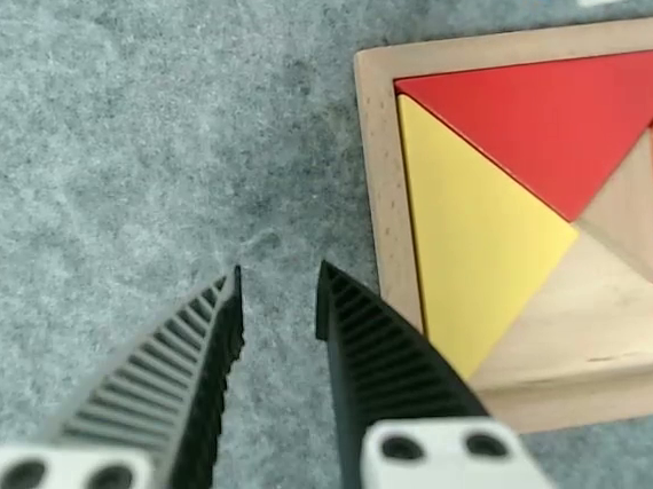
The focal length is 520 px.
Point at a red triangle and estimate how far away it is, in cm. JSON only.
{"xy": [541, 112], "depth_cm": 15.7}
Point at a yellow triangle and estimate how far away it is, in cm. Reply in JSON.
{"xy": [472, 237], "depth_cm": 15.5}
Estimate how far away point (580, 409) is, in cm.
16.1
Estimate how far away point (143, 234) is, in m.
0.161
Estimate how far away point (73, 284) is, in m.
0.161
